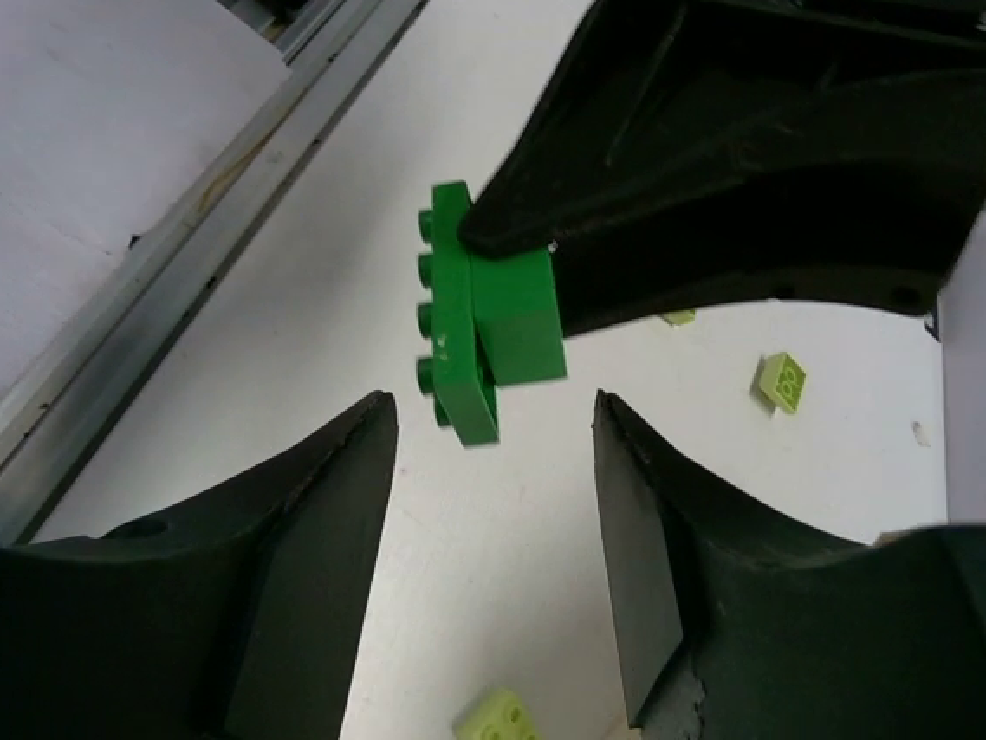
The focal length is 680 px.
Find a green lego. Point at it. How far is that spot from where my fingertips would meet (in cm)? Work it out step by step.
Where the fingertips would meet: at (493, 409), depth ≈ 14.9 cm
Green lego: at (487, 324), depth ≈ 15.8 cm
Ahead = object depth - fingertip depth = 15.8 - 14.9 = 0.9 cm
Right of the fingertips ≈ -0.2 cm
Down from the fingertips ≈ -1.9 cm
Distance = √(ahead² + right² + down²) = √(0.9² + (-0.2)² + (-1.9)²) = 2.1 cm
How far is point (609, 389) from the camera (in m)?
0.484
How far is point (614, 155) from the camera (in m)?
0.163
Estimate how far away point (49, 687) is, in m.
0.046
